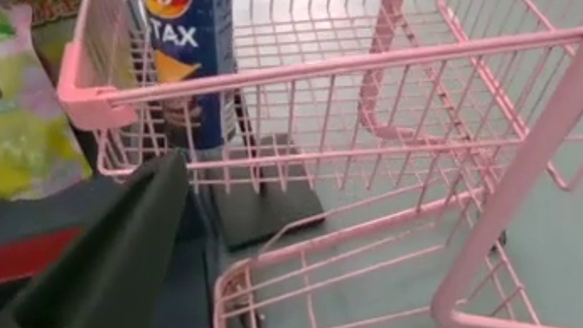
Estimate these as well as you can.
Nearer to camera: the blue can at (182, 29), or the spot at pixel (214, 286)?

the blue can at (182, 29)

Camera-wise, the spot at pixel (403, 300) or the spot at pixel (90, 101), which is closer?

the spot at pixel (90, 101)

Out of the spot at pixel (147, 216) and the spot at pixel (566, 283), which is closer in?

the spot at pixel (147, 216)

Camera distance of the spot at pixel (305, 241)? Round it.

approximately 112 cm

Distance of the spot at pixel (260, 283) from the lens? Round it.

approximately 104 cm

